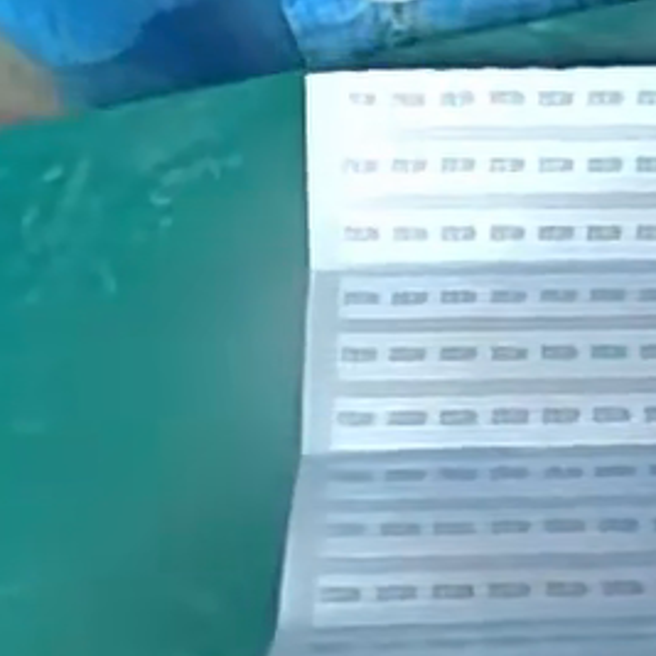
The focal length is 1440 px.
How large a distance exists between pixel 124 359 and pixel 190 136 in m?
0.041

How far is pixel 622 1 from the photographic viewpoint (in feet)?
0.807

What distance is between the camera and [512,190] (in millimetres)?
234

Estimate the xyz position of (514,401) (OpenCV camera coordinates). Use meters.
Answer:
(0.029, 0.011, 0.223)

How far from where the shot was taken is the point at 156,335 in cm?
23.8

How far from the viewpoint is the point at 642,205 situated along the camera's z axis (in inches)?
9.13

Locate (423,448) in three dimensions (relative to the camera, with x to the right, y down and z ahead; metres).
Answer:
(0.015, 0.019, 0.222)

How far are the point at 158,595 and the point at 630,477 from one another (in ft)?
0.249

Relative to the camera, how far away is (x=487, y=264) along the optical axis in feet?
0.767

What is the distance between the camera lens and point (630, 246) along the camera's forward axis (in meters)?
0.232

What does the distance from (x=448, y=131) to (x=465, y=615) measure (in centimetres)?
8.0

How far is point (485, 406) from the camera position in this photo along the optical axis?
0.223 metres

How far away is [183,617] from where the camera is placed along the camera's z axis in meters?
0.228

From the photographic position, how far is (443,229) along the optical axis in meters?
0.235

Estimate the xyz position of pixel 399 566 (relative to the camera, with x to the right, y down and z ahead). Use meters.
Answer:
(0.010, 0.034, 0.205)

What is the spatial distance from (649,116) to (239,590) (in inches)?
3.92
